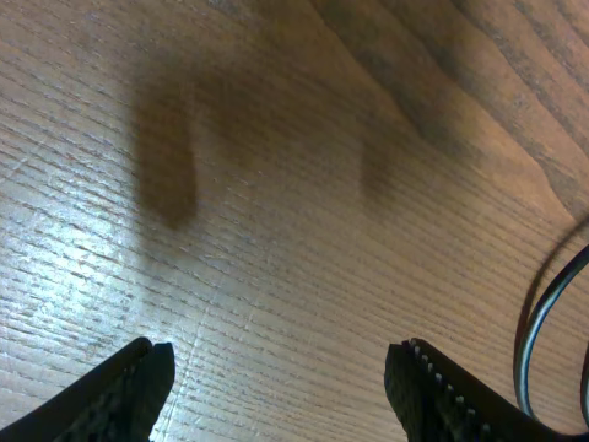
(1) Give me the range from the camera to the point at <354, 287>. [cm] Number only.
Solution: 14.5
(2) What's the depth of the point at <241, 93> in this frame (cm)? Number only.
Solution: 11.7
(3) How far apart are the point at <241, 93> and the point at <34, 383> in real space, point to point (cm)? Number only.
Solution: 11.4
